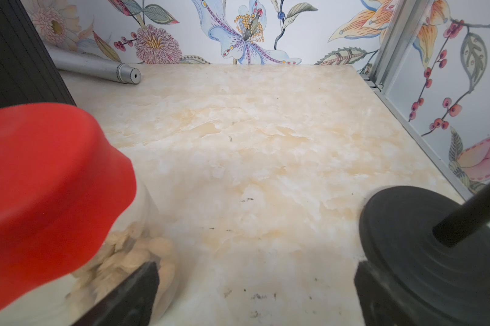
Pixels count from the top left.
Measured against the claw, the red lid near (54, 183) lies left.
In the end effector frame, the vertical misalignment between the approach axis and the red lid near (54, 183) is 54 millimetres up.
